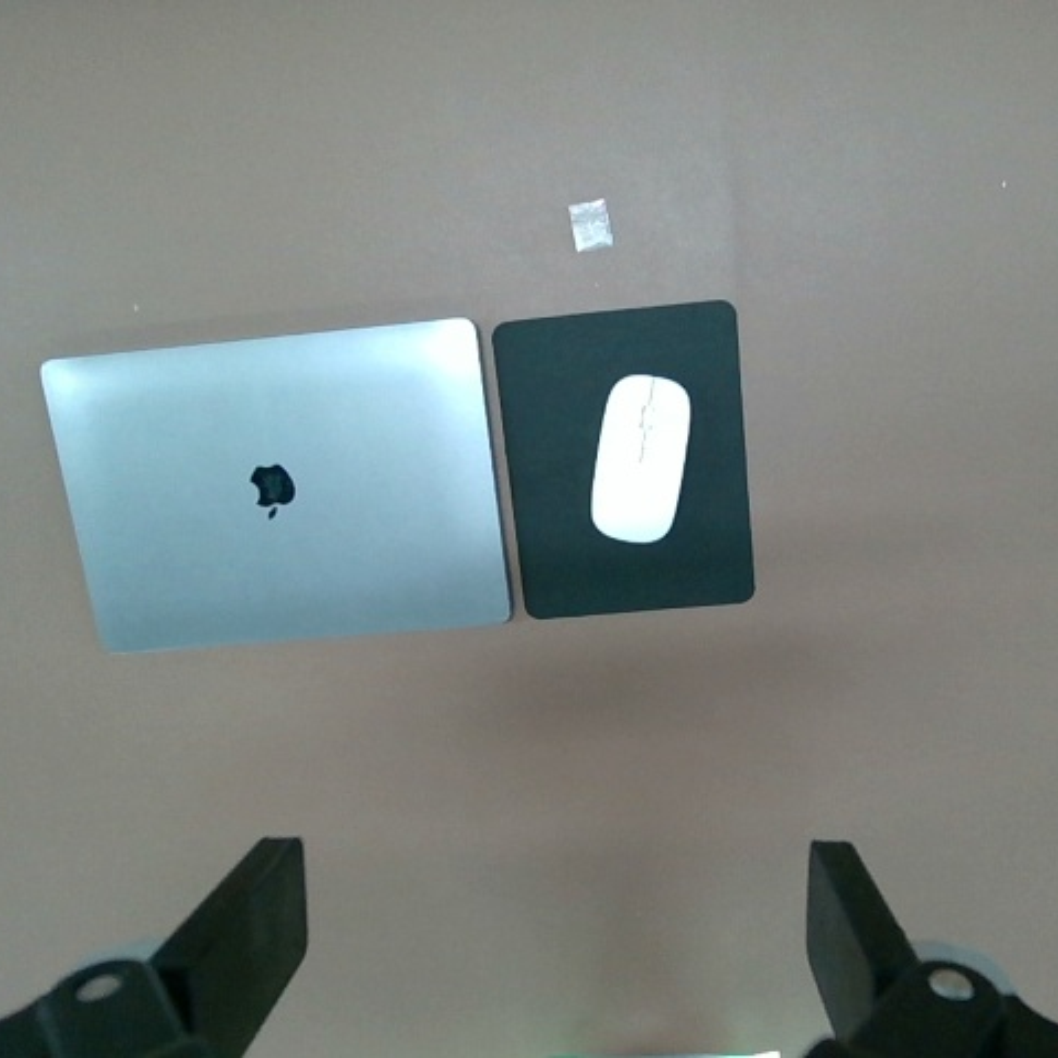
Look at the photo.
**Question:** Making a two-panel strip of the white mouse and the laptop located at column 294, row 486 arranged as they are in the photo, which panel goes on the left, the laptop or the white mouse?
**Answer:** the laptop

**Question:** The laptop sits toward which compass direction, west or east, if this photo was taken with the camera level and looking north?
**Answer:** west

**Question:** A snug case is made for the white mouse and another for the laptop. Which case should the gripper reach for to store the white mouse, the bigger box or the smaller box?
**Answer:** the smaller box

**Question:** Would someone be mistaken to describe the laptop as bigger than the white mouse?
**Answer:** no

